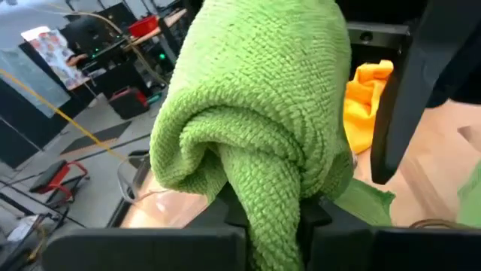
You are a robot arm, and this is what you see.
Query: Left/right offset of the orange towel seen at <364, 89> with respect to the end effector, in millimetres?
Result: right 205 millimetres
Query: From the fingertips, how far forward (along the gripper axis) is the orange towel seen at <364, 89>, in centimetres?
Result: roughly 33.5 centimetres
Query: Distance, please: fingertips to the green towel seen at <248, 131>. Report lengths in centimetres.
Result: roughly 4.2 centimetres
